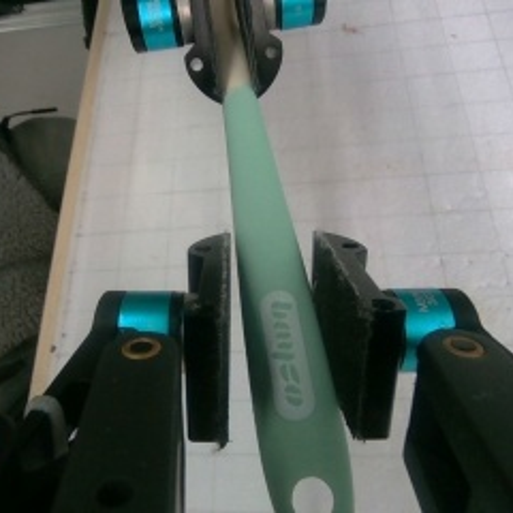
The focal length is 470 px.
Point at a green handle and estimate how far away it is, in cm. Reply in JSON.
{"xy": [302, 434], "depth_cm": 7.3}
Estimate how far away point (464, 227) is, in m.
0.198
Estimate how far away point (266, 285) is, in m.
0.086
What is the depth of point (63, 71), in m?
1.226
